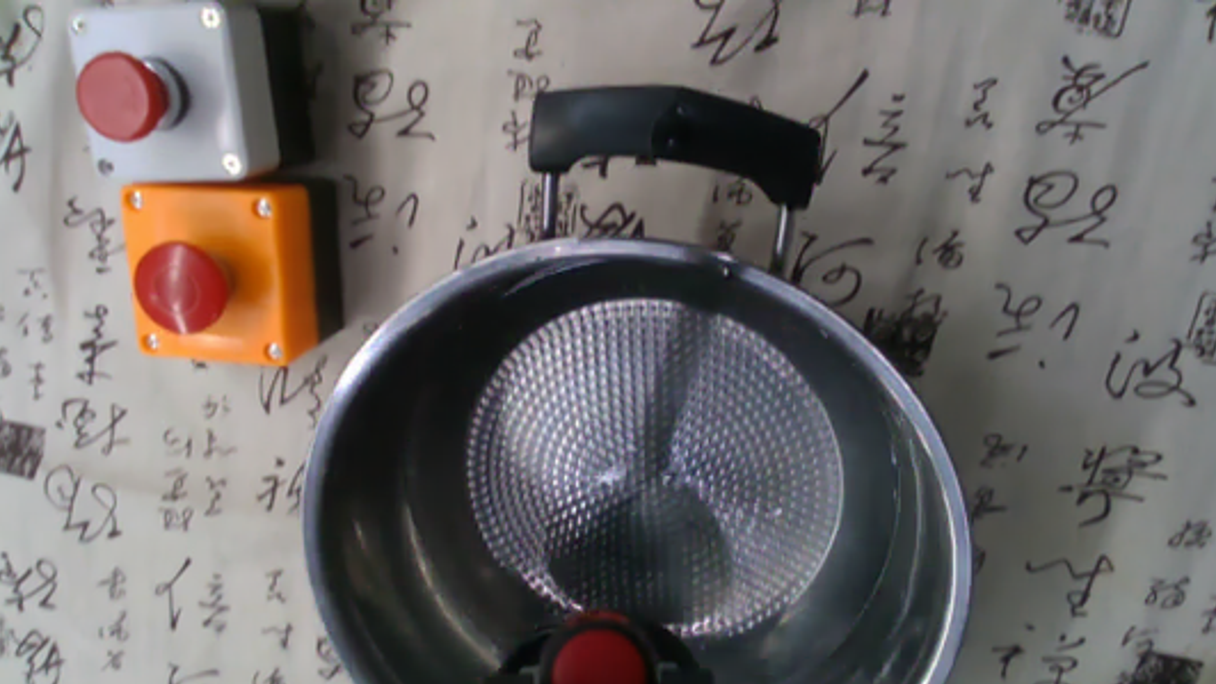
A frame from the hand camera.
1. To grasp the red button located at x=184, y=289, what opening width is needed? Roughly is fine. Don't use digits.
Four centimetres
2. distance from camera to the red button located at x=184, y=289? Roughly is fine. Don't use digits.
Forty-four centimetres
